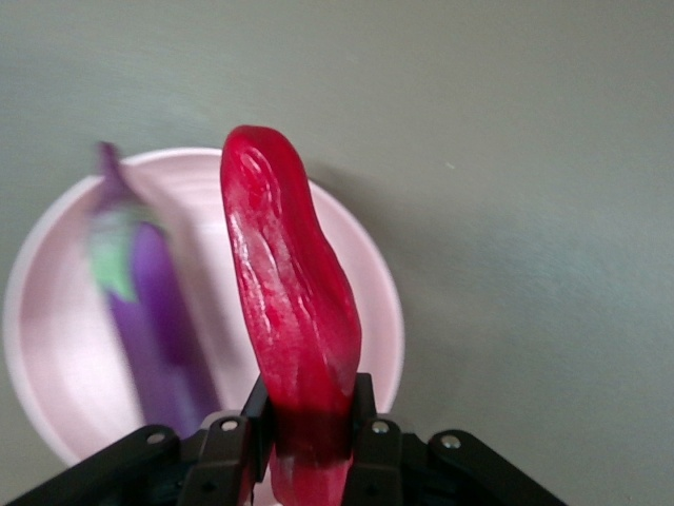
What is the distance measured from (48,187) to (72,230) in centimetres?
3.4

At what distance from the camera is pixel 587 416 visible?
246 millimetres

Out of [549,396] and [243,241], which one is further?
[549,396]

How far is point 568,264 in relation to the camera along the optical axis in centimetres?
23.0

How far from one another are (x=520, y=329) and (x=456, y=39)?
0.534 feet

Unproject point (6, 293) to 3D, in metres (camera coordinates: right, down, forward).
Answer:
(-0.186, 0.020, 0.226)

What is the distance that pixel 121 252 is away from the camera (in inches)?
6.88

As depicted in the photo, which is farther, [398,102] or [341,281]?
[398,102]

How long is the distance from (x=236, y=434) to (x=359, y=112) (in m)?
0.17

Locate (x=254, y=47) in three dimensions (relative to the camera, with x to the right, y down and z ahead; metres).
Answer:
(-0.044, -0.107, 0.208)

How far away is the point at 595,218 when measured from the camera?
0.23 m

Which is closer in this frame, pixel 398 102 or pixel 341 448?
pixel 341 448

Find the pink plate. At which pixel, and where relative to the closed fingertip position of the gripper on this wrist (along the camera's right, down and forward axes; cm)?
[363, 274], offset (2.2, -5.4, 4.4)

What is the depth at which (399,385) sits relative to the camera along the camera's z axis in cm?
24.0

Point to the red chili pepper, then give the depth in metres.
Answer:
(290, 306), 0.119 metres

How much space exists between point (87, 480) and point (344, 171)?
170mm

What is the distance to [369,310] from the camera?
21.5 centimetres

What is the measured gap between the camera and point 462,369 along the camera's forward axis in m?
0.24

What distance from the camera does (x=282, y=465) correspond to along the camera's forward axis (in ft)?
0.44
